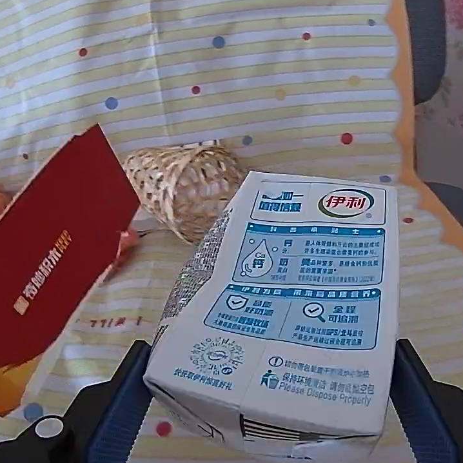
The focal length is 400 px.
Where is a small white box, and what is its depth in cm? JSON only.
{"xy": [274, 341], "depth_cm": 10.5}
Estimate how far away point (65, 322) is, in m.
0.198
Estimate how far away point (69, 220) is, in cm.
19.5
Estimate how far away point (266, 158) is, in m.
0.467
